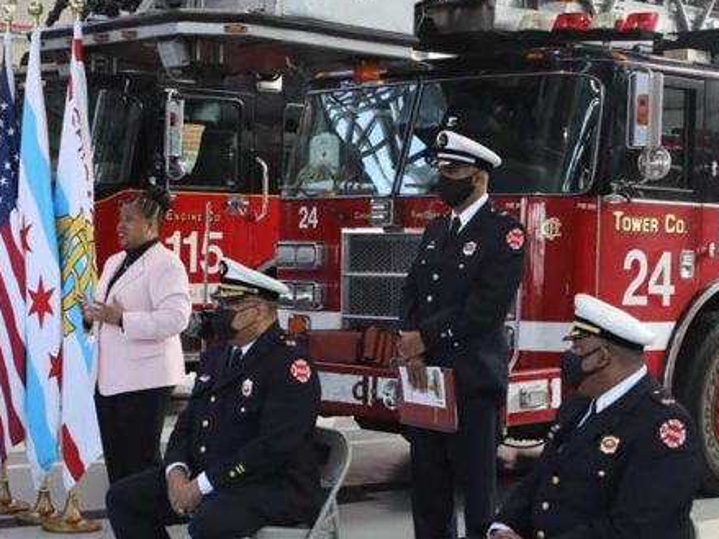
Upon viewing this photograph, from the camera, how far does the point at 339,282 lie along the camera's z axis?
9618 mm

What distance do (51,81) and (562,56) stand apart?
4665 millimetres

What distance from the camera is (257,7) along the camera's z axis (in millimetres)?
8112

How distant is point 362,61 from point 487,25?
38.6 inches

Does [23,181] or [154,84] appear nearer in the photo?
[23,181]

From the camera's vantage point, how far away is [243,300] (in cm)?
618

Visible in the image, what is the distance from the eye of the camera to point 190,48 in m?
8.33

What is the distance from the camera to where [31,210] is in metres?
8.14

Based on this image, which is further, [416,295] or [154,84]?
[154,84]

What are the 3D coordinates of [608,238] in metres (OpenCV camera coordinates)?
(1.27, -0.16, 8.81)

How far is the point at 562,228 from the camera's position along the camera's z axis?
8.74 m

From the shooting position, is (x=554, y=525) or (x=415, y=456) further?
(x=415, y=456)

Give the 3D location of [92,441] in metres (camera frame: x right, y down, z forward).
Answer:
(-1.20, 0.78, 7.71)

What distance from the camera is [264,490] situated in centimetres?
604

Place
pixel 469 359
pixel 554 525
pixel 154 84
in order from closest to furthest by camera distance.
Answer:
pixel 554 525 < pixel 469 359 < pixel 154 84

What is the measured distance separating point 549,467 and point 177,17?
156 inches

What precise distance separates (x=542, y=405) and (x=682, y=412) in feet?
12.8

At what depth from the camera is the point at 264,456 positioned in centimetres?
599

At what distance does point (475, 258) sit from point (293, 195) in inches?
136

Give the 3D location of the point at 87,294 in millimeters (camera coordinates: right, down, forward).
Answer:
(-1251, 113, 7882)

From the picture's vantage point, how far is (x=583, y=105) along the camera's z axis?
347 inches

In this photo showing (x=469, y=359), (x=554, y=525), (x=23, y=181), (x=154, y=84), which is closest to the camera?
(x=554, y=525)

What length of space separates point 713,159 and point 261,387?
4.25 metres
